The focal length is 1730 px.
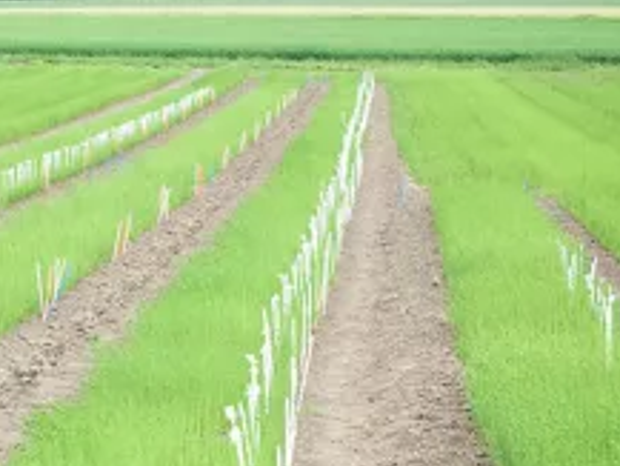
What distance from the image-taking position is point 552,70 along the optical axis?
213 feet

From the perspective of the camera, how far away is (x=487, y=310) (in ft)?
50.5

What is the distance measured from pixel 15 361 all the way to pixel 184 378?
1.90 meters

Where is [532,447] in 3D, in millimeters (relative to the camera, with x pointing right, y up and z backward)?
(1292, -1259, -10435)

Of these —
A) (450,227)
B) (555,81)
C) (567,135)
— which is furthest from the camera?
(555,81)

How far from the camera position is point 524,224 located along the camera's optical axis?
2098 centimetres

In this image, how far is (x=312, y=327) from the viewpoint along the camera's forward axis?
1520cm

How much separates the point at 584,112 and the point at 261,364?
29642 millimetres

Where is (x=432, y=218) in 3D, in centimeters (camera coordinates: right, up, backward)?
(156, 18, -2285)

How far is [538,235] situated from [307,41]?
57581mm

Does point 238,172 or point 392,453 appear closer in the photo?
point 392,453

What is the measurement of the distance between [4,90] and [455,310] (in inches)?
1236

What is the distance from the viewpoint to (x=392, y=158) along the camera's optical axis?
30.9 m

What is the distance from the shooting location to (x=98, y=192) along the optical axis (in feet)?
76.6

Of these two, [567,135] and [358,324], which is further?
[567,135]

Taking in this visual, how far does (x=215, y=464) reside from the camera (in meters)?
9.84

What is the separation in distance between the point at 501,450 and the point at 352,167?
17341mm

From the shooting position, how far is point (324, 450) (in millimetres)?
11228

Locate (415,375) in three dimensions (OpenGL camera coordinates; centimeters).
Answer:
(80, -109, -1347)

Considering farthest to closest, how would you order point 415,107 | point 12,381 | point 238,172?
point 415,107 > point 238,172 > point 12,381

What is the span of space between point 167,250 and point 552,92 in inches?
1249

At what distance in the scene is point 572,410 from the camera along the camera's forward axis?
1129 cm

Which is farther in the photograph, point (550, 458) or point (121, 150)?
point (121, 150)
